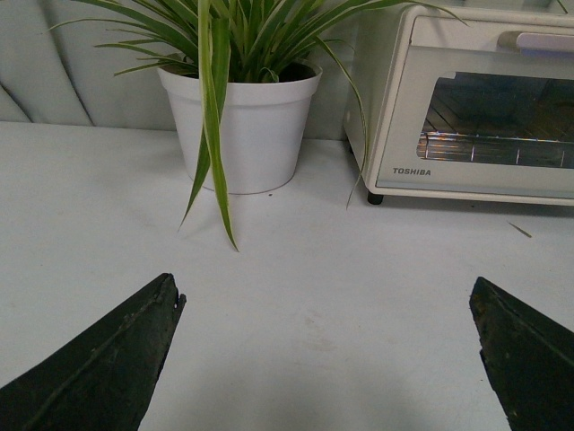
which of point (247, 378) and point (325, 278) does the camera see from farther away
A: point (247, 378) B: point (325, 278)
B: point (325, 278)

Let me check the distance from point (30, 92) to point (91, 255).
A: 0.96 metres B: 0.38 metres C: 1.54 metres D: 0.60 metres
B: 0.38 metres

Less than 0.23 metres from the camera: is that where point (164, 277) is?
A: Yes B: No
A: Yes

